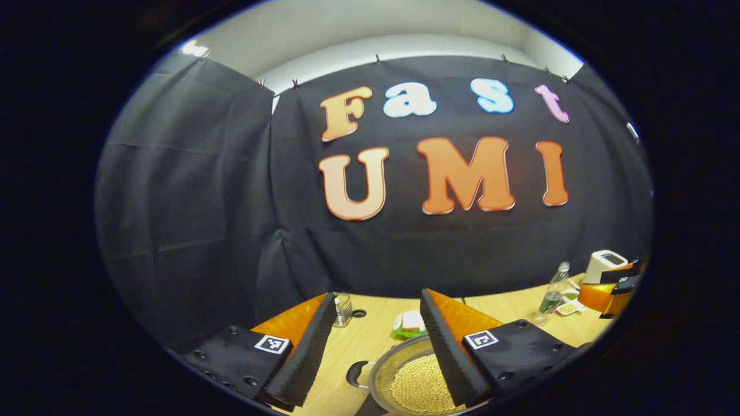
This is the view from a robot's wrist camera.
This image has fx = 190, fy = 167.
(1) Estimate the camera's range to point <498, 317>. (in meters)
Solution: 0.382 m
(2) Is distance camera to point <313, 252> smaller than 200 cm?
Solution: yes
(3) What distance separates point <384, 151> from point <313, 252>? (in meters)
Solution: 0.658 m
